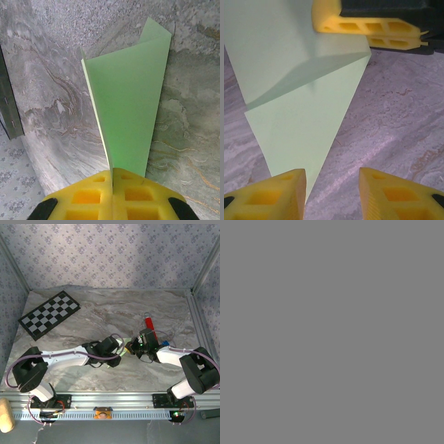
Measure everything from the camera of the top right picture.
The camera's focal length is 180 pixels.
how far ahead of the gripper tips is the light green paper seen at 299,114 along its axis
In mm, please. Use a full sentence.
Projected onto the approach axis, the distance from the fingertips to the light green paper seen at 299,114 comes to 41 mm.
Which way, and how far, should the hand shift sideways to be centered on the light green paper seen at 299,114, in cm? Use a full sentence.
The off-center distance of the light green paper seen at 299,114 from the gripper centerline is 2.2 cm left.
